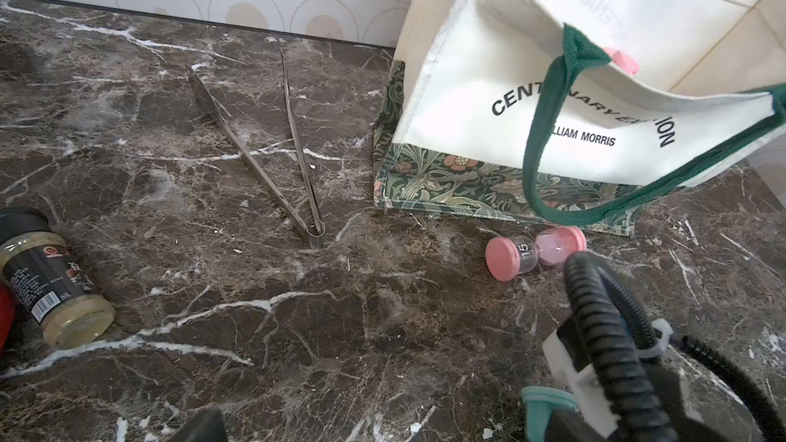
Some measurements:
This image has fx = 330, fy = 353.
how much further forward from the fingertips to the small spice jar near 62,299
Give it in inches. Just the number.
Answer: 4.9
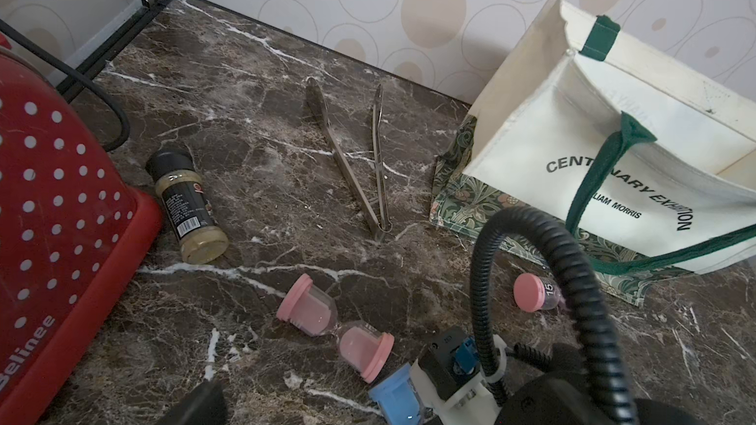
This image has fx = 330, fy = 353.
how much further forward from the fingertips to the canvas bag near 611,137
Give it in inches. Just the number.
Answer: 8.0
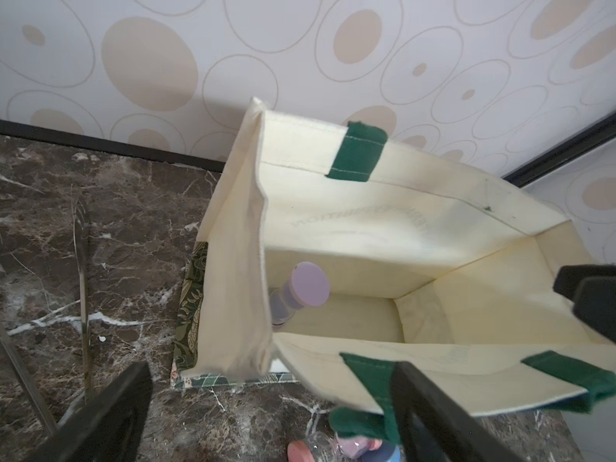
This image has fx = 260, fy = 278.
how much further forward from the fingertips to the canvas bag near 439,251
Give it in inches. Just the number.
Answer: 7.8
